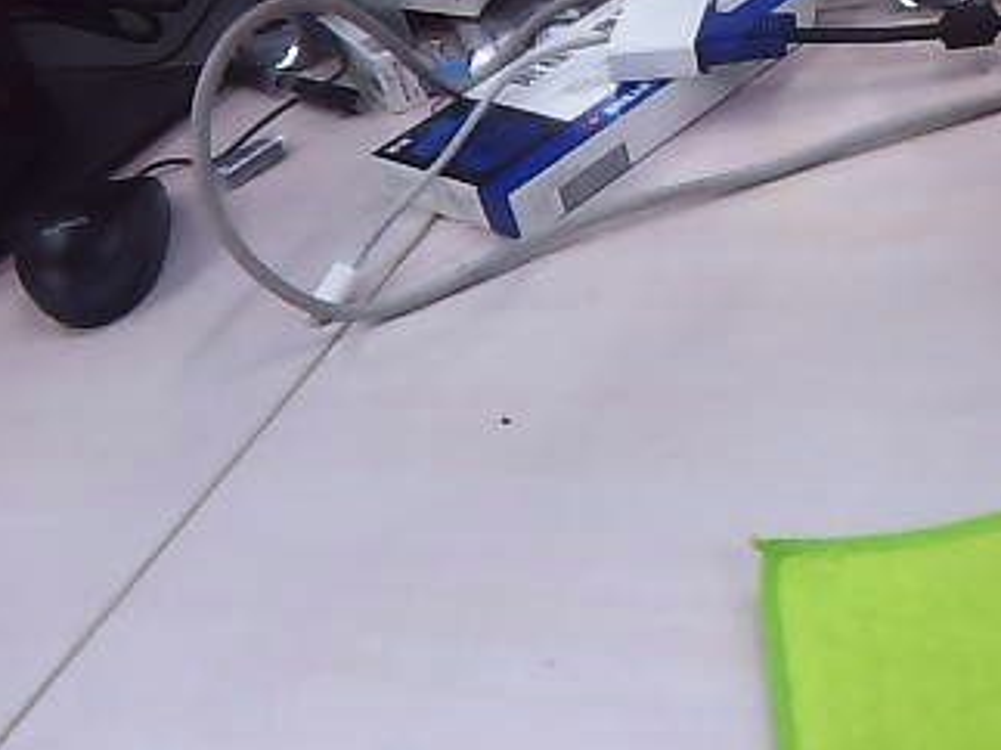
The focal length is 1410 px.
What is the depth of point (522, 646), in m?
0.397
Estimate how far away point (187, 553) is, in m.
0.468
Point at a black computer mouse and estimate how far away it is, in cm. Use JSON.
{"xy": [91, 255], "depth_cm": 59.8}
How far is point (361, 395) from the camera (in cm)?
51.6
